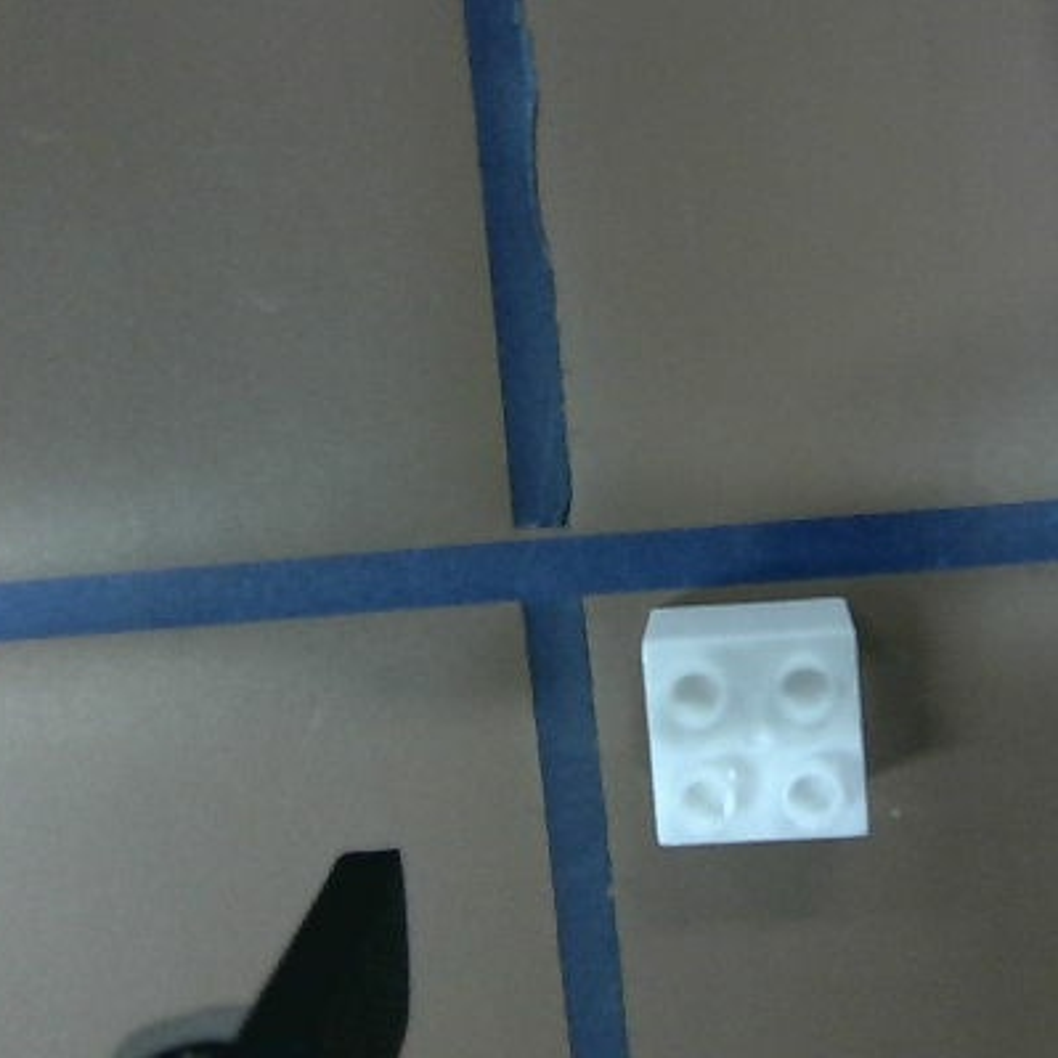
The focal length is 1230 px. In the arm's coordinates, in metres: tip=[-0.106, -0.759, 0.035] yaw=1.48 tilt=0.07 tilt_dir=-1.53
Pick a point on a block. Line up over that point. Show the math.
Block: pixel (751, 685)
Where the gripper would land: (784, 795)
Offset right in the picture ≈ -0.005 m
Offset up in the picture ≈ 0.017 m
Picture right, in the arm's axes = (cos(yaw), sin(yaw)) = (cos(1.48), sin(1.48)) = (0.091, 0.996)
Picture up, in the arm's axes = (-sin(yaw), cos(yaw)) = (-0.996, 0.091)
Move = offset right × picture right + offset up × picture up = -0.005 × (0.091, 0.996) + 0.017 × (-0.996, 0.091) = (-0.017, -0.003) m
New position = tip + move = (-0.106, -0.759) + (-0.017, -0.003) = (-0.123, -0.762) m
Distance to move = √((-0.017)² + (-0.003)²) = 0.017 m
Already lined up (within 0.02 m)? 0.017 < 0.02, so yes
